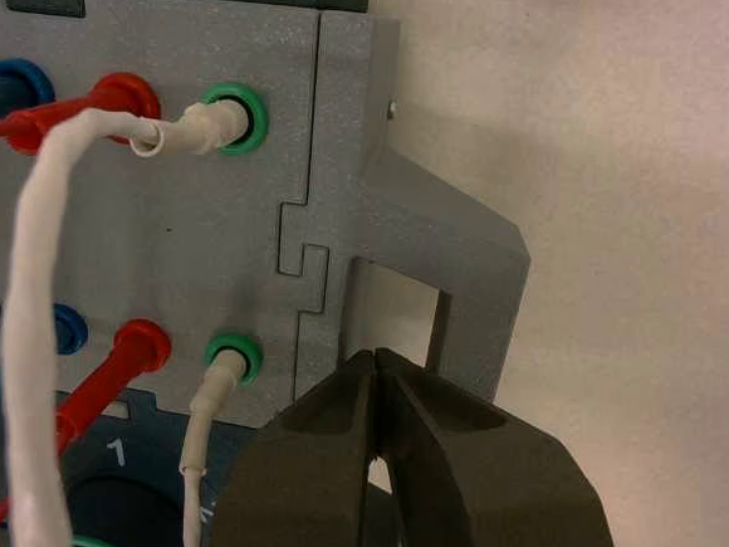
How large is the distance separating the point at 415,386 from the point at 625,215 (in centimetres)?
6.2

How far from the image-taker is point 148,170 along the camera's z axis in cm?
10.8

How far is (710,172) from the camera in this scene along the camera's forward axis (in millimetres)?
117

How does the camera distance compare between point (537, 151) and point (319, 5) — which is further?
point (537, 151)

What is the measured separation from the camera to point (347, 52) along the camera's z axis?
0.309 feet

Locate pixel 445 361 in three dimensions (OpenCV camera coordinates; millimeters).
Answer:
(18, 20, 119)

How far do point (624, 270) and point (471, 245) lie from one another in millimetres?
45

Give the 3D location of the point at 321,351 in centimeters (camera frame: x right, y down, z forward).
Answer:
(-1.0, 1.8, 12.2)

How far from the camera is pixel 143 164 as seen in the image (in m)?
0.108

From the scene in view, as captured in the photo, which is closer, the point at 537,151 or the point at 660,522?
the point at 537,151

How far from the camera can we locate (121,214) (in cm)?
11.3

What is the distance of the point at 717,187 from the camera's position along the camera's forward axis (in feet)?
0.387

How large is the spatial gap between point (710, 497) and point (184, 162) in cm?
16.3

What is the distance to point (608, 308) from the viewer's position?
0.132m

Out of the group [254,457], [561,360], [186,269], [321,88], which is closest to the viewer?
[254,457]

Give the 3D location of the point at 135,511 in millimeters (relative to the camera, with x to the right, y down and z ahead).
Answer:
(-64, 66, 144)

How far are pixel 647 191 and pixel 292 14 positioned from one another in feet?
0.276

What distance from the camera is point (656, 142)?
11.6 cm

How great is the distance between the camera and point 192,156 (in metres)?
0.106

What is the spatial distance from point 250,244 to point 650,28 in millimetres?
91

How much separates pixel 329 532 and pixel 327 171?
0.064 metres

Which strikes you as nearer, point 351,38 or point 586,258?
point 351,38

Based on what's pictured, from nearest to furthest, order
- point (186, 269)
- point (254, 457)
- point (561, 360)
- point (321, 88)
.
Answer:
point (254, 457)
point (321, 88)
point (186, 269)
point (561, 360)
